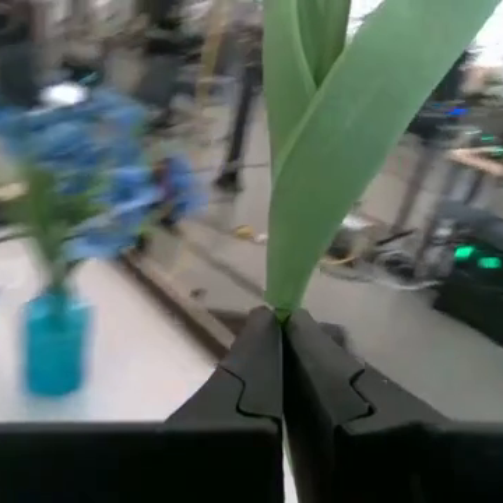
Query: Someone meant to say 'the right one' of the blue vase and the green leaf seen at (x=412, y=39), as the camera sees them, but said 'the left one' by mistake. Which did they intend, the green leaf or the blue vase?
Result: the green leaf
Query: Suppose the lens faces north horizontally: is the green leaf more to the east or west of the image centre?
Result: east
Query: If the camera fired its flash, would the blue vase catch more of that light than the green leaf?
Result: no
Query: If the blue vase and the green leaf swapped places, would the blue vase look bigger to the camera afterward?
Result: yes
